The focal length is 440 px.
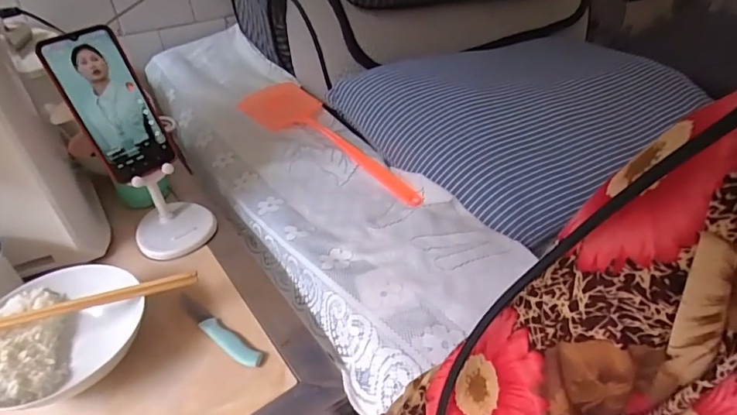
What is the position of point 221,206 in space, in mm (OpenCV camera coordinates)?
(-248, -2, 741)

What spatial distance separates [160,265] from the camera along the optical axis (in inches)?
21.49

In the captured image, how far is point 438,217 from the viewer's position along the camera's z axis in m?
0.566

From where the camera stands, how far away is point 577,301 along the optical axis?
0.217m

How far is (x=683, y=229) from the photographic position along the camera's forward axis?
0.181 metres

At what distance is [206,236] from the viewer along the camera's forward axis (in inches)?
22.52

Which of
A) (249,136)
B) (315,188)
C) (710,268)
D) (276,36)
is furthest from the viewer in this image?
(276,36)

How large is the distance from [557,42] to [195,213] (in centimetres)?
90.4

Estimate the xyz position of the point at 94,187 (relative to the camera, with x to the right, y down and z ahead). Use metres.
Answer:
(-0.400, -0.029, 0.638)

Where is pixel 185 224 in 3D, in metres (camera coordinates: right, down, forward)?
(-0.246, 0.022, 0.589)

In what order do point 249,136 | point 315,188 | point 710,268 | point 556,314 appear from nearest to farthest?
point 710,268, point 556,314, point 315,188, point 249,136

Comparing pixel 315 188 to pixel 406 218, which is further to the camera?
pixel 315 188

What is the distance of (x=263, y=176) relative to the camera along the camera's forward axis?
2.224ft

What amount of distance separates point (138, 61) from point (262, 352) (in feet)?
2.642

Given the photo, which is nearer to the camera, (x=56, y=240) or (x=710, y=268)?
(x=710, y=268)

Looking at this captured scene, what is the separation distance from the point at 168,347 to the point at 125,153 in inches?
8.80

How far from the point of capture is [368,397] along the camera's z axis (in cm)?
39.7

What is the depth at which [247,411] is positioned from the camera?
1.317 ft

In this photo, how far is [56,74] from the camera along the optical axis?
457 mm

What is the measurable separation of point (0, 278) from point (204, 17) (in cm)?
71.1

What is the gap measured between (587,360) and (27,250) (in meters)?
0.586

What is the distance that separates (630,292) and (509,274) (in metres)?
0.278

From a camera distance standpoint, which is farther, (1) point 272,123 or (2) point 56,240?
(1) point 272,123
